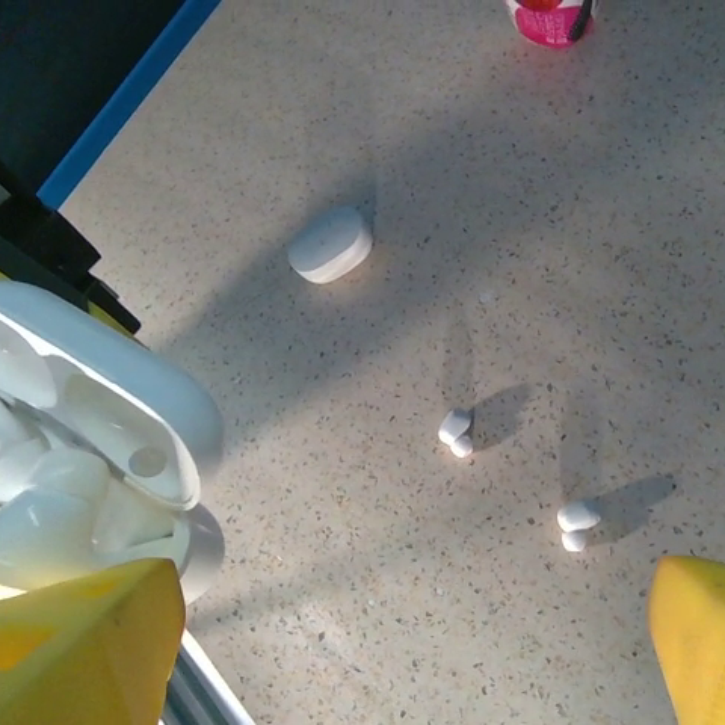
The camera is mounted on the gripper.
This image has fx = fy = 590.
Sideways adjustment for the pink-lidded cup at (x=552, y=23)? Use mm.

From here, 94 mm right.

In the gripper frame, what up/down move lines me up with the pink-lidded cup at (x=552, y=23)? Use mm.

It's 106 mm up.

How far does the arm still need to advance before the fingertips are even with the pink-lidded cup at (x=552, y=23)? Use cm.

38.4 cm from the fingertips.

